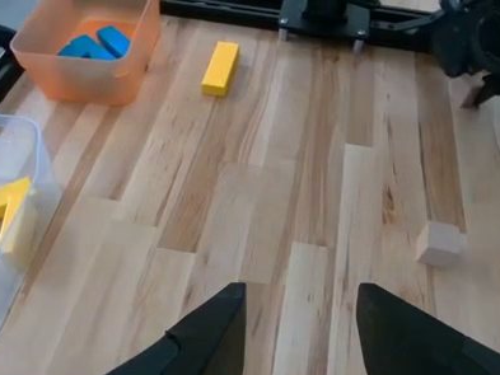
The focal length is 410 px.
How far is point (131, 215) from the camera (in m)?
0.41
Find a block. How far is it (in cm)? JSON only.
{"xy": [219, 75], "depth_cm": 50.4}
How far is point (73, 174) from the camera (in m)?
0.43
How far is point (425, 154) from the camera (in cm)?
47.5
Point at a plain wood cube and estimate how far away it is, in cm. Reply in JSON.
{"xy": [442, 240], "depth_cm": 37.8}
